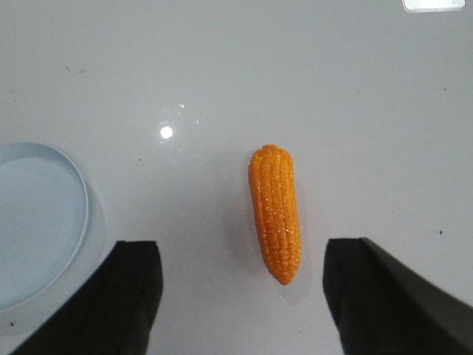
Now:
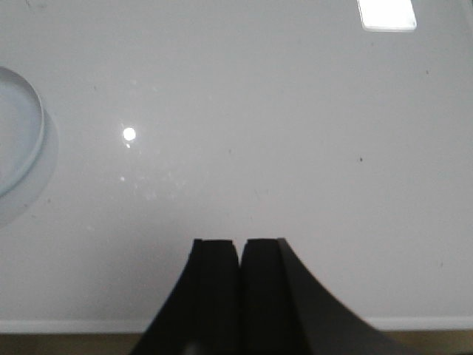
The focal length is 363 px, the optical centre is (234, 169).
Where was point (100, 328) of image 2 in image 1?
out of view
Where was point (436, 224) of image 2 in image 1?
out of view
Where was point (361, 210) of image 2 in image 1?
hidden
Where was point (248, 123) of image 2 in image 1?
[304, 190]
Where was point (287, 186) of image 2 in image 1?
hidden
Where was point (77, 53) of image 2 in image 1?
[116, 117]
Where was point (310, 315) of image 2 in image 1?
on the gripper
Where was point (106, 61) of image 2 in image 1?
[147, 124]
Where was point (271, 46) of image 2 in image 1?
[323, 93]
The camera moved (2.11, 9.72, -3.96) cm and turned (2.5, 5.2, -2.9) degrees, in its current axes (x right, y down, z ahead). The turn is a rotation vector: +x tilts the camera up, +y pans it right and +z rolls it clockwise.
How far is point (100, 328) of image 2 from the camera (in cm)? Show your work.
Match in image 1: out of view, so can't triangulate
Estimated depth ≈ 33.5 cm
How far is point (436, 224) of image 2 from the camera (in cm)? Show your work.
Match in image 1: out of view, so can't triangulate
Estimated depth ≈ 39.0 cm
